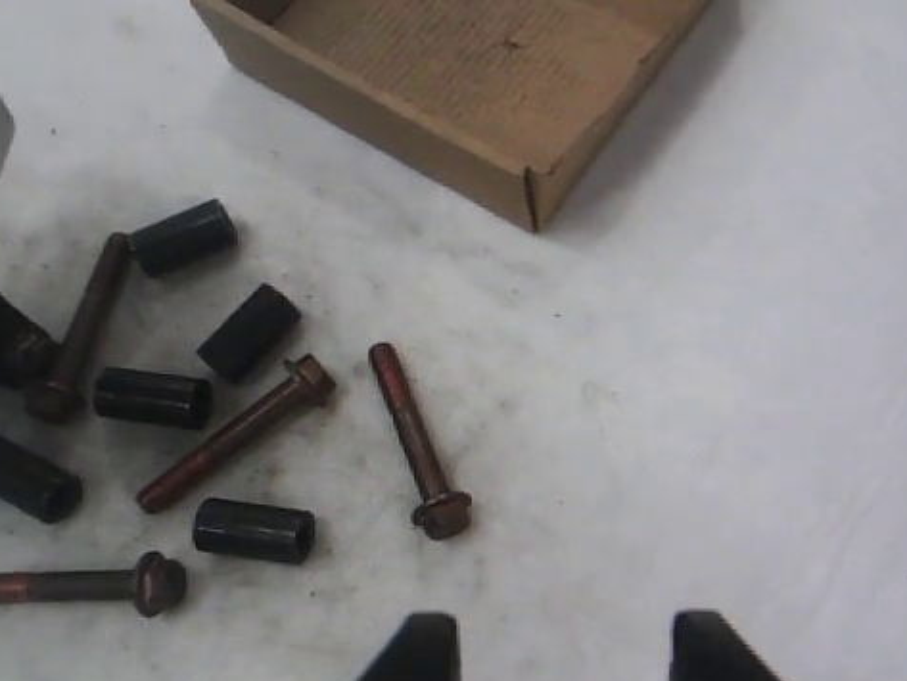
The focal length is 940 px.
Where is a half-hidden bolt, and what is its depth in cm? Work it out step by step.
Position in the image: (52, 401)
Endpoints: (42, 419), (129, 261)
Apparent size = sqrt((129 - 42)^2 + (419 - 261)^2) = 180 px
Actual size ≈ 6.7 cm
Depth = focal length * actual size / apparent size = 940 * 6.7 / 180 = 35.0 cm
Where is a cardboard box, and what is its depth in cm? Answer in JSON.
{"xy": [495, 96], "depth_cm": 37.5}
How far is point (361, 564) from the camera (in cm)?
31.5
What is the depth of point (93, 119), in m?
0.376
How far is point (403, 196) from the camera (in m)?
0.363
